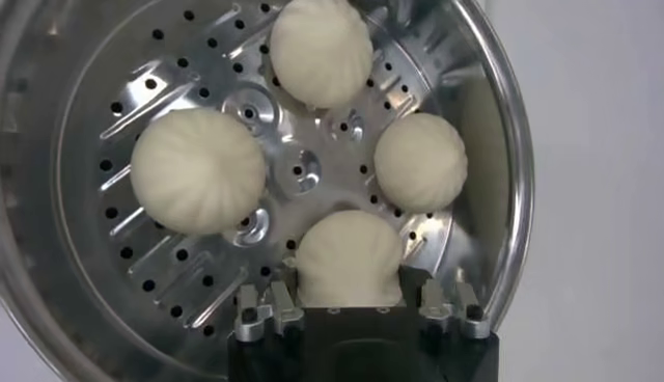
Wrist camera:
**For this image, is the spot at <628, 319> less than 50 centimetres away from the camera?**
Yes.

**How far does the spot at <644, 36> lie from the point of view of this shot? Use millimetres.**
The depth is 375 millimetres.

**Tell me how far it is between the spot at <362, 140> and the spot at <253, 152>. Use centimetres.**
Roughly 9.9 centimetres in a straight line.

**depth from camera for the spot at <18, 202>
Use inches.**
Maybe 5.9 inches.

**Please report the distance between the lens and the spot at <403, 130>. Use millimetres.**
Estimated at 247 millimetres.

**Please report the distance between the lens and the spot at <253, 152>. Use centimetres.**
The spot at <253, 152> sits about 19.8 centimetres away.

